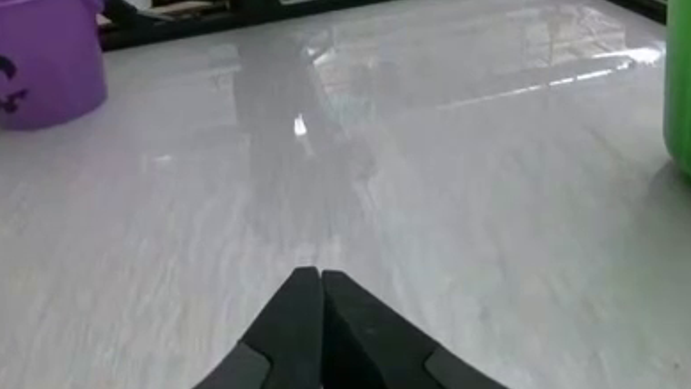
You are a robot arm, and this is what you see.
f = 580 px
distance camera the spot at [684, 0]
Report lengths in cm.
I'd estimate 29.5 centimeters.

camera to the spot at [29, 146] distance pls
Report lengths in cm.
About 46.9 centimeters from the camera.

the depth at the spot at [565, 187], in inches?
The depth is 14.3 inches.

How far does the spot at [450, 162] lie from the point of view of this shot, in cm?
It's 39.8 centimeters away.

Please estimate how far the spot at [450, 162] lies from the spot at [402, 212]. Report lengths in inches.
That's roughly 2.6 inches.

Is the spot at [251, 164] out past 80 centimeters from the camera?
no

